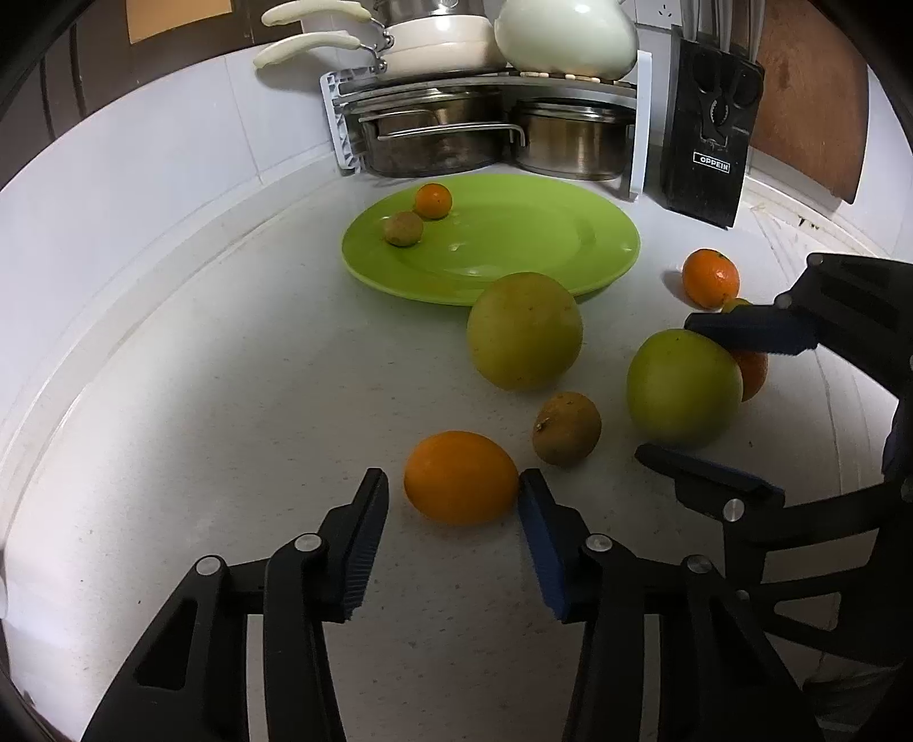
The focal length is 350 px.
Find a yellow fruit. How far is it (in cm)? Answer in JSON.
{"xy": [524, 331], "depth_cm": 12.9}
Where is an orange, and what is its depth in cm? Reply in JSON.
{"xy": [461, 478], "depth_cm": 10.7}
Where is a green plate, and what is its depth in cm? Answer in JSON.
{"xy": [505, 225], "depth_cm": 26.1}
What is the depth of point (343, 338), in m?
0.196
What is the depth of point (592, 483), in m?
0.127
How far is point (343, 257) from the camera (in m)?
0.219
